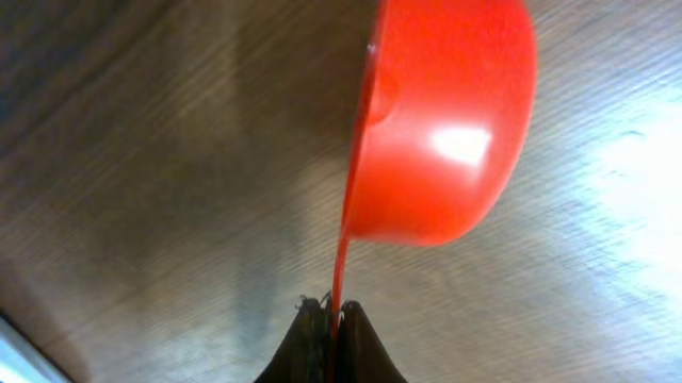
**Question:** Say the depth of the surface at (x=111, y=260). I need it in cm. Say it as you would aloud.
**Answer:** Fifteen centimetres

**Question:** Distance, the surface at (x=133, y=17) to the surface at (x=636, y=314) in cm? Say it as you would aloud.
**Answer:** Nineteen centimetres

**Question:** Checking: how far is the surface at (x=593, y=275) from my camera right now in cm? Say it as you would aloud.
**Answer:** Eleven centimetres

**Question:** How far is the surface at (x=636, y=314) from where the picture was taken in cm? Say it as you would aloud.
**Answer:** Eleven centimetres

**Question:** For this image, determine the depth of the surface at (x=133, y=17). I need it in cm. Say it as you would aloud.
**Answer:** Eleven centimetres

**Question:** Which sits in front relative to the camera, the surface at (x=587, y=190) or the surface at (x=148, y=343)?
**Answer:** The surface at (x=587, y=190)

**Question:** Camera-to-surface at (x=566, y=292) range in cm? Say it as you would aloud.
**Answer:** Twelve centimetres

